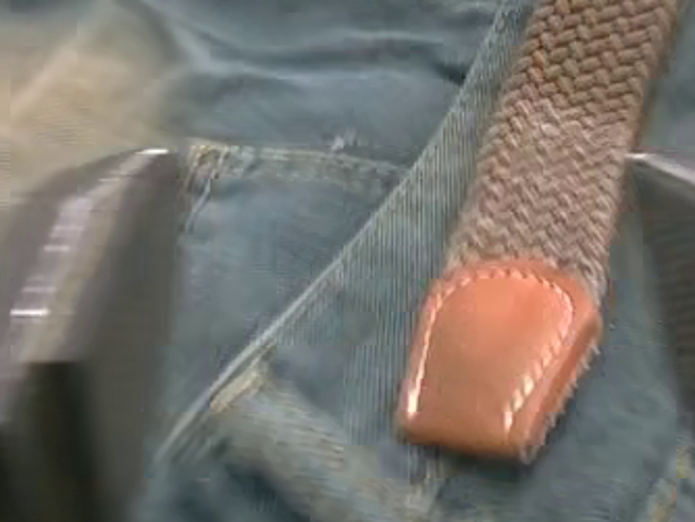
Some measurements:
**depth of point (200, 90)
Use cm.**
Roughly 20.6cm.

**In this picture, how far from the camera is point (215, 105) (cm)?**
Roughly 20.3cm.

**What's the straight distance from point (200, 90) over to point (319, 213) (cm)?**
Roughly 5.2cm.

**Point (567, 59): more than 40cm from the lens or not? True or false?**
False.

